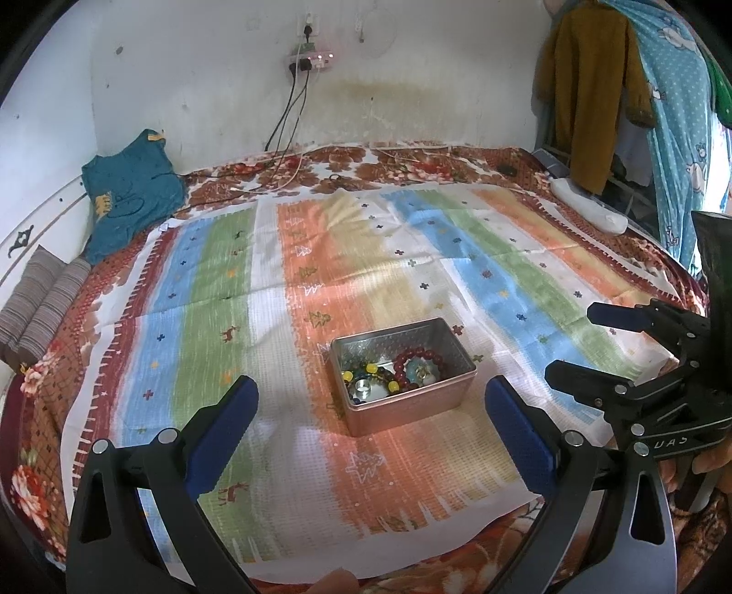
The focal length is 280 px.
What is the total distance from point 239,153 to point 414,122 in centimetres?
73.8

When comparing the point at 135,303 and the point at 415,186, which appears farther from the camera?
the point at 415,186

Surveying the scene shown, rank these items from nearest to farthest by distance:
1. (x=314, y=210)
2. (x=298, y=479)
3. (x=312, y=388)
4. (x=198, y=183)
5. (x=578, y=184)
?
(x=298, y=479) → (x=312, y=388) → (x=314, y=210) → (x=198, y=183) → (x=578, y=184)

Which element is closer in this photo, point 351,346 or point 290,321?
point 351,346

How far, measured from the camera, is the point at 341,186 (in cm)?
85.3

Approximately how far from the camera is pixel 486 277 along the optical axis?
51.2 cm

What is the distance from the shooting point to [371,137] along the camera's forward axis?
3.379ft

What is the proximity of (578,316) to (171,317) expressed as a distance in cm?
73.9

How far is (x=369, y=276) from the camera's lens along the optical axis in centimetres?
48.6

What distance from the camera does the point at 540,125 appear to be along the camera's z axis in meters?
1.091

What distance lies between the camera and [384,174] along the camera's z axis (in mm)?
928

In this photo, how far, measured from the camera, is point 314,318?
42.0 centimetres

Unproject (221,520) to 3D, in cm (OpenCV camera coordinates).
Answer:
(-14.3, 21.1, 17.9)

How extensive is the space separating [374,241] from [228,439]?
537 millimetres

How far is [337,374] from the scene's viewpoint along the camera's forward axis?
0.934 feet

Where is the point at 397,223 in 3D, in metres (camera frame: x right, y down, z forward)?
(0.065, -0.187, 0.656)

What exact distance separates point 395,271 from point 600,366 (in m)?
0.406

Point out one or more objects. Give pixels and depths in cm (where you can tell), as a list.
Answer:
- striped cloth [320, 255]: 54.8 cm
- dark red bracelet [419, 360]
